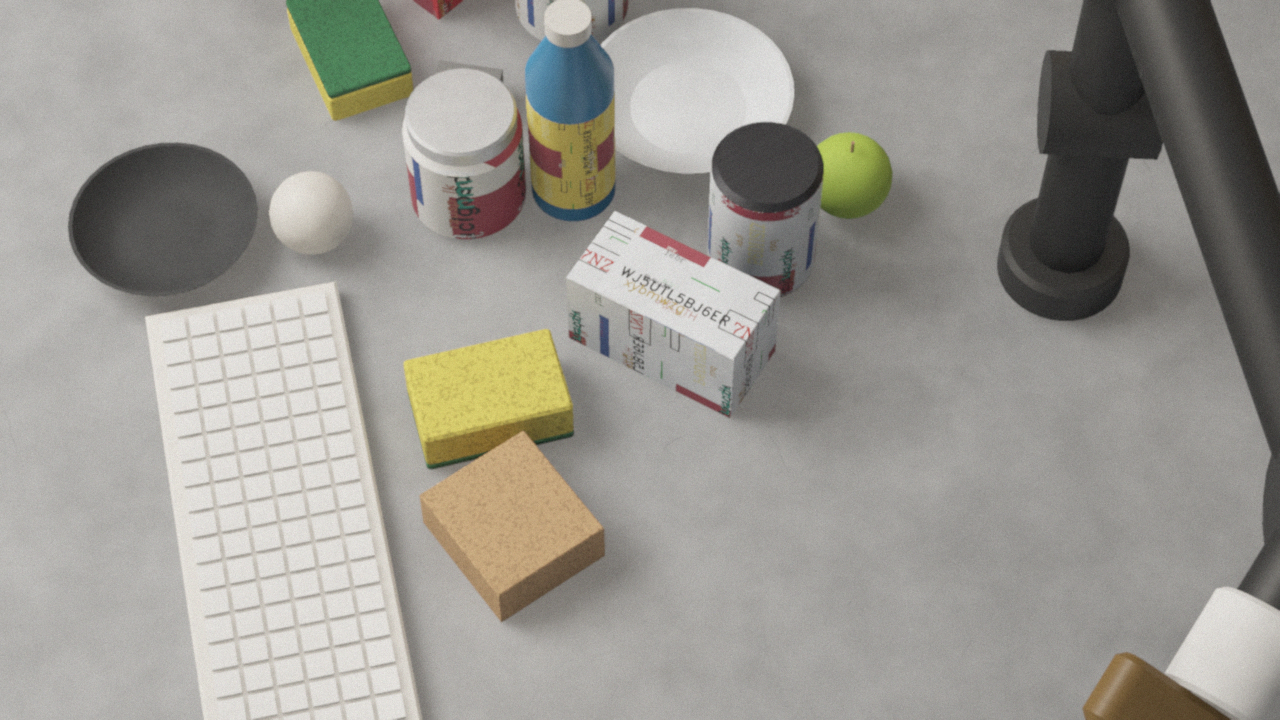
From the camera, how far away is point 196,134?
178.6cm

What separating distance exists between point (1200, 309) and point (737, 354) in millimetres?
338

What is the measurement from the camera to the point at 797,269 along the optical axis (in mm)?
1689

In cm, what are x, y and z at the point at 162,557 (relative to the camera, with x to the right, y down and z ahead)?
(-30.6, 12.6, 160.4)

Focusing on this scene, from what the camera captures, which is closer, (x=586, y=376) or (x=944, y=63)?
(x=586, y=376)

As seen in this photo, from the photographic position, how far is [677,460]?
1643mm

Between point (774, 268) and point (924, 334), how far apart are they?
0.114 meters

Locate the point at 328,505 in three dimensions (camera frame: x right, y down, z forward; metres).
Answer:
(-0.200, 0.093, 1.605)

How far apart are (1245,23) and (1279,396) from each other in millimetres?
555

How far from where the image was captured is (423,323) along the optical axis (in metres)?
1.700

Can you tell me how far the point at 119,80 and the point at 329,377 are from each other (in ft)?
1.033

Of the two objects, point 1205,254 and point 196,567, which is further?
point 196,567

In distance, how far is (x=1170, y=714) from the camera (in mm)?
1337

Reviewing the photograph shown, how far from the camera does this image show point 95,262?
170.7 centimetres

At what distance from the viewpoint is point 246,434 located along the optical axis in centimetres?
163.3

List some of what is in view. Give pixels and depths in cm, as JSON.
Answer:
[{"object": "box", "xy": [512, 526], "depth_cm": 157.3}, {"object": "jar", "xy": [464, 154], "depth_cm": 165.6}]

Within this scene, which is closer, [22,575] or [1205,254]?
[1205,254]

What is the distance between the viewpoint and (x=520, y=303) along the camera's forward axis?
170.9 centimetres
